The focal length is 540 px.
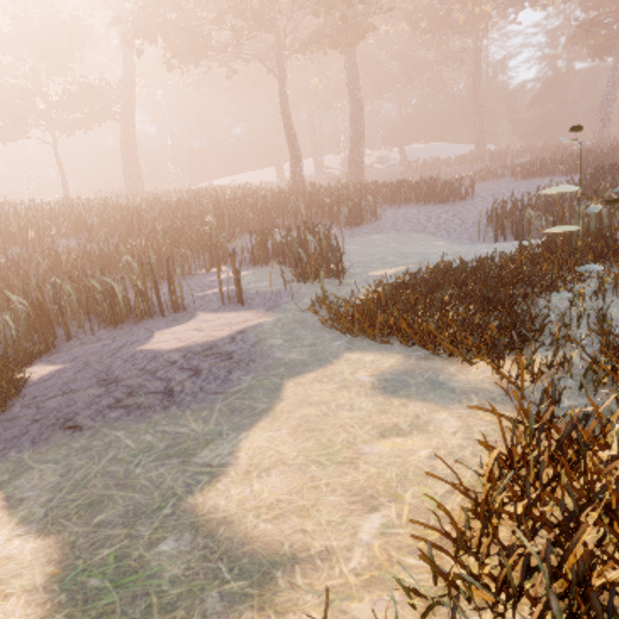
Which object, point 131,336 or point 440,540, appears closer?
point 440,540

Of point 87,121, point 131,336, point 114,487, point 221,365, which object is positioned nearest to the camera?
point 114,487

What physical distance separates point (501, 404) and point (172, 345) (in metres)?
5.38

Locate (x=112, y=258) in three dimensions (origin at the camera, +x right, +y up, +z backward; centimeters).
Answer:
(-663, 167, -1766)

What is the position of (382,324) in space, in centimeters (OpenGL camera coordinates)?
(99, -26, -807)

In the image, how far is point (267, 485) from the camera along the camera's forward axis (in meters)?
4.22

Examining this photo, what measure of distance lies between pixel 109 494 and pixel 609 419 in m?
4.09

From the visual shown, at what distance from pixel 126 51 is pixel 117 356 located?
130 ft

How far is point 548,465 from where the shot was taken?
13.1 feet

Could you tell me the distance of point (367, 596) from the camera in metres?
2.98

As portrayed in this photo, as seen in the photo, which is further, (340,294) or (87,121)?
(87,121)

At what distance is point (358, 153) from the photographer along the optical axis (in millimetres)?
45571

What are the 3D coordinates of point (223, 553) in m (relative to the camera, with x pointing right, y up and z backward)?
(-0.58, -1.63, -3.41)

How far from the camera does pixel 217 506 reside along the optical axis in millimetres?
3978

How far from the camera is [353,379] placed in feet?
21.1

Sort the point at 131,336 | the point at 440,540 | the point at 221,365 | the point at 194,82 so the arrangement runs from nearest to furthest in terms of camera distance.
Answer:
1. the point at 440,540
2. the point at 221,365
3. the point at 131,336
4. the point at 194,82

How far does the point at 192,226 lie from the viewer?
21.9 metres

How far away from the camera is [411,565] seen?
10.6 feet

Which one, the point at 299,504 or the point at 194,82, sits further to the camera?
the point at 194,82

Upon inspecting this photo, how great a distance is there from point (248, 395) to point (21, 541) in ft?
9.86

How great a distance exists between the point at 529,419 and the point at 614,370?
2.07 metres

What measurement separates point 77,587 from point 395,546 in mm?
2064

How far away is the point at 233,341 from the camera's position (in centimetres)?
861
